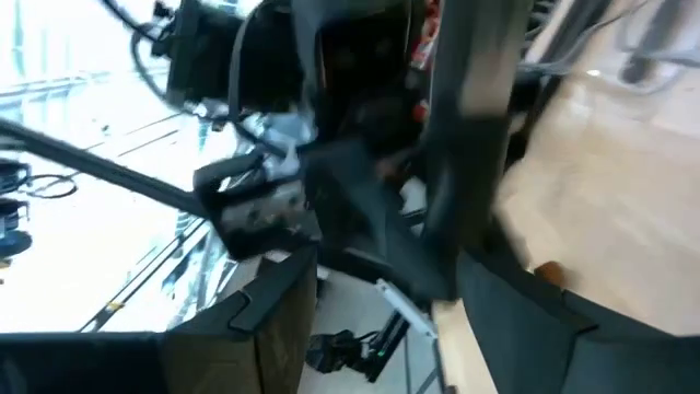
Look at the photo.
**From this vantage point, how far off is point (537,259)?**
42.7 centimeters

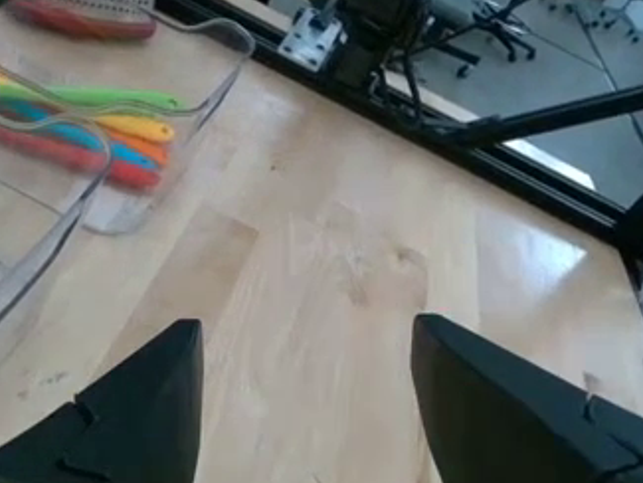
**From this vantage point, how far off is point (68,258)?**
37.0 centimeters

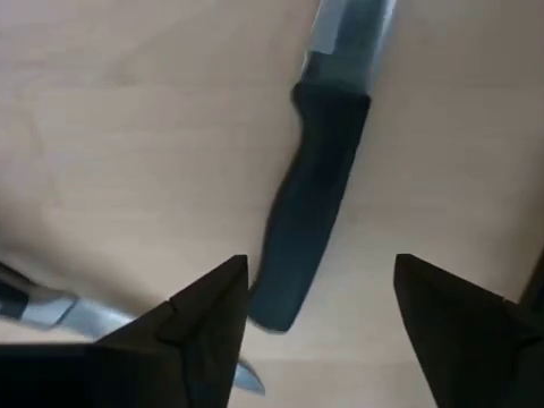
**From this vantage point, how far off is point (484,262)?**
15.3 centimeters

